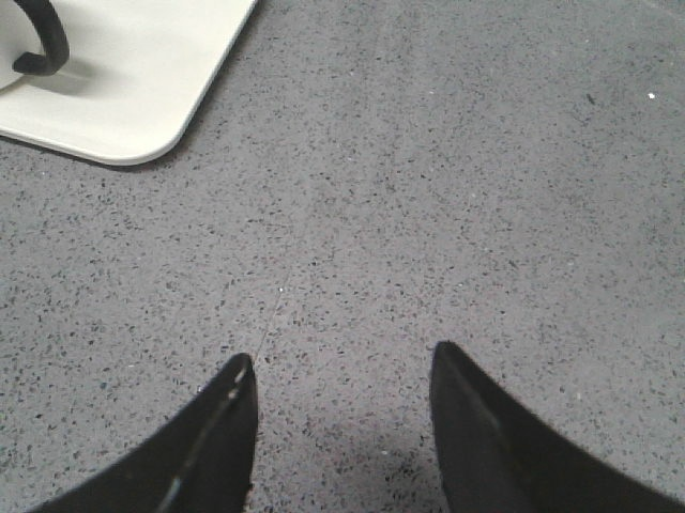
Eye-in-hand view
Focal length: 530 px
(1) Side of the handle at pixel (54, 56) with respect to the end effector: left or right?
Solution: left
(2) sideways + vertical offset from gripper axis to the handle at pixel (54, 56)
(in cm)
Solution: The gripper should go 16.9 centimeters left and 6.5 centimeters up.
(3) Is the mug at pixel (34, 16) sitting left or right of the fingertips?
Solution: Left, I think.
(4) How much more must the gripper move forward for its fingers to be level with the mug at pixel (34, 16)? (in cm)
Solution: That'd be 21.2 centimeters.
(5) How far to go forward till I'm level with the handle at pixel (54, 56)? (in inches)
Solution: It's 8.9 inches.
